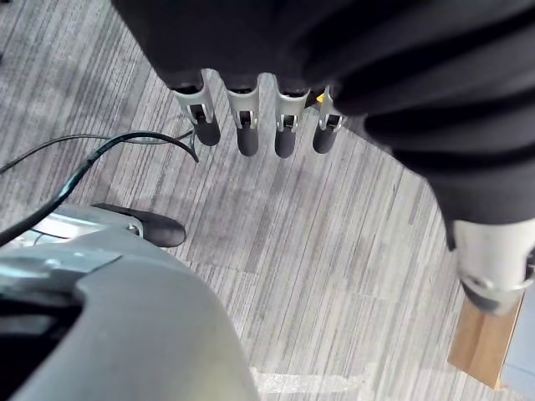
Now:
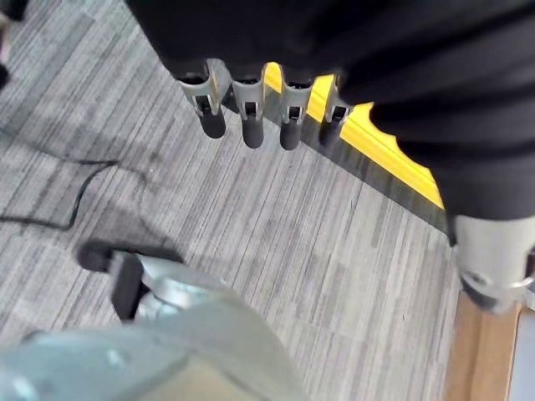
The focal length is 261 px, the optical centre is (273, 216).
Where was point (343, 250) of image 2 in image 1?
[385, 229]
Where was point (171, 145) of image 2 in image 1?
hidden
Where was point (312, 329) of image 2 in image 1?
[358, 297]
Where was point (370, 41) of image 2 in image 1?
on the gripper
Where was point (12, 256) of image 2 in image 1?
hidden
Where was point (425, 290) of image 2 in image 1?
[448, 255]
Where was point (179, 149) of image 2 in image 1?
hidden
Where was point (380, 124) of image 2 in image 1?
on the gripper
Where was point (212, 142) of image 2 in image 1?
hidden
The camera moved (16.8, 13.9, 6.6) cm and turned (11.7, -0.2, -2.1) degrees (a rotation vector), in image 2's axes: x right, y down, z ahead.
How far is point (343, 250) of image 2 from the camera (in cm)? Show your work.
Same point in image 1: (385, 229)
Lens distortion: small
With the camera's turn undone = (385, 229) rotated by (-11.7, 0.2, 2.1) degrees = (388, 288)
Parallax in x = 388 - 343 = 45 px
Pixels from centre = 388 - 273 = 115 px
Depth = (focal length · move right - pixels from centre · move ahead) / parallax = (261 · 16.8 - 115 · 6.6) / 45 = (4384.8 - 759) / 45 = 3625.8 / 45 = 80.6 cm
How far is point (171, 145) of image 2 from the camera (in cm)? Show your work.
Same point in image 1: hidden, so can't triangulate
Depth ≈ 59.8 cm
